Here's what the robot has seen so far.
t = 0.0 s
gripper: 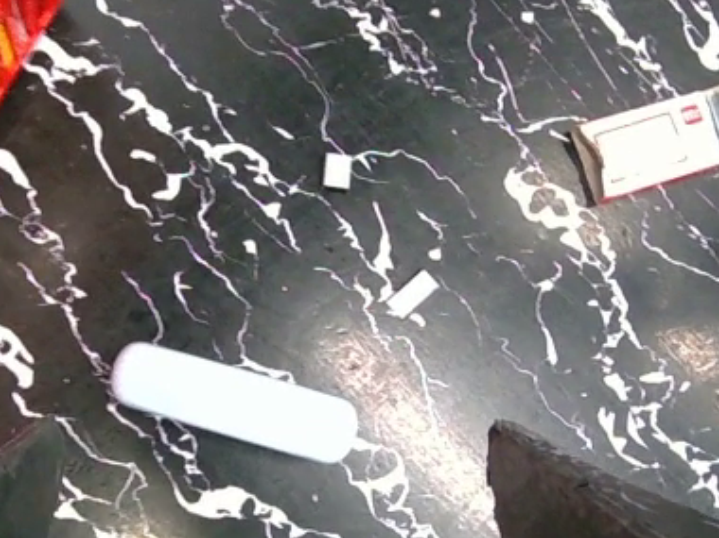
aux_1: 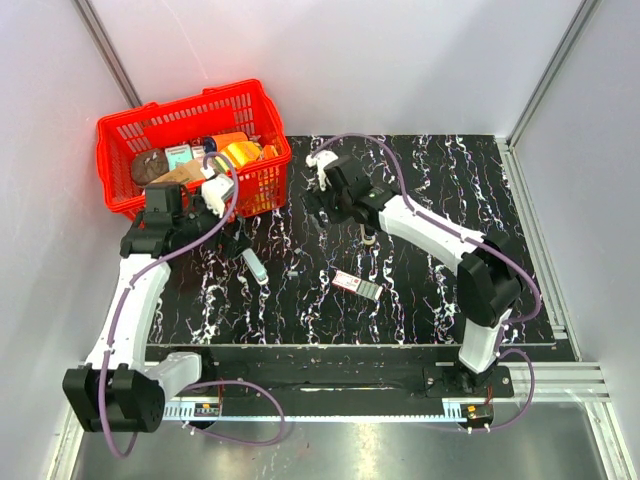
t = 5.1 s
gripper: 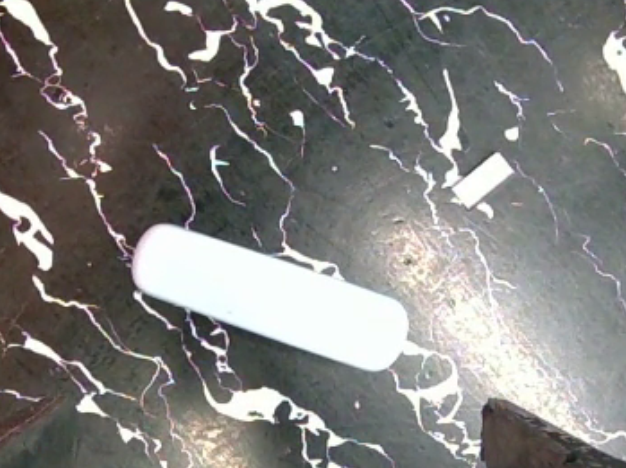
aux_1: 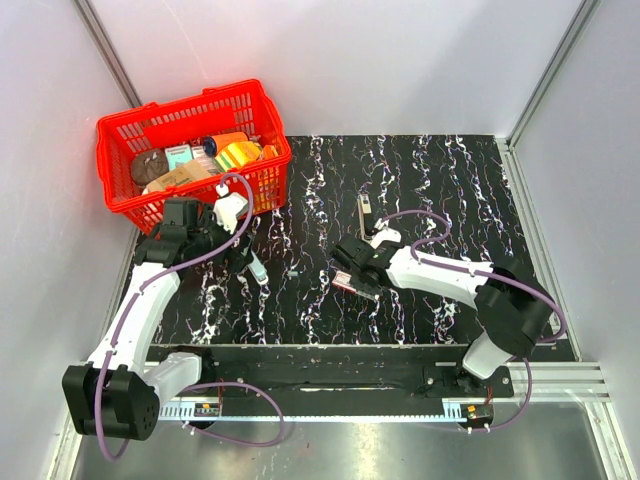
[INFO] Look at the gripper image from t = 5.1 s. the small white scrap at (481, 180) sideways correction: Right: 8.4cm
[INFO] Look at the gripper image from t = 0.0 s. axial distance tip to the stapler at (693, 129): 24.0cm
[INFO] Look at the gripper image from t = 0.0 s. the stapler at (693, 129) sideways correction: Right: 20.9cm
